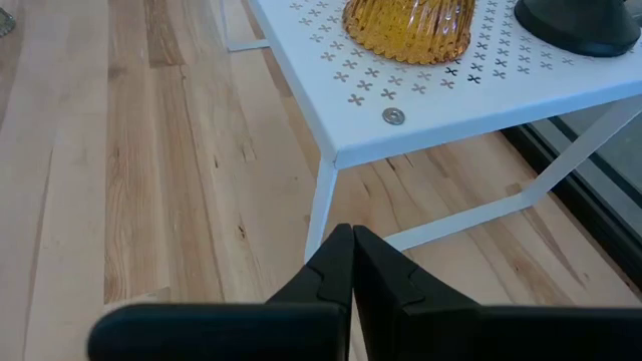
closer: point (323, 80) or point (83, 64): point (323, 80)
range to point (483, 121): 145 millimetres
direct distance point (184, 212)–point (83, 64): 236 millimetres
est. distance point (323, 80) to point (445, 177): 217 millimetres
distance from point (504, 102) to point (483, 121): 16 millimetres
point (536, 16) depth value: 184 millimetres
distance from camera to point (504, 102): 149 millimetres
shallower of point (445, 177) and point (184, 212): point (184, 212)
